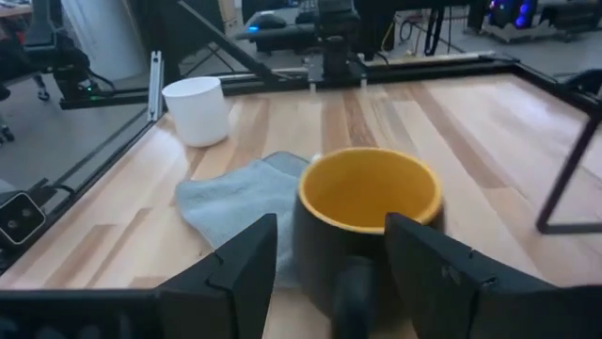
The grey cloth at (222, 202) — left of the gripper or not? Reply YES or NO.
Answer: YES
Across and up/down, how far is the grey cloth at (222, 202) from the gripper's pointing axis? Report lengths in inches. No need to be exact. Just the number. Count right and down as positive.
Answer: (-4, 4)
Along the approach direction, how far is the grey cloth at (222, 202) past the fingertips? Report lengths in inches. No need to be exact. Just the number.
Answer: 8
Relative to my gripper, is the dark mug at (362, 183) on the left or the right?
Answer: right
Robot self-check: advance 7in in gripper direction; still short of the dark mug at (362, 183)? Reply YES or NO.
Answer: NO
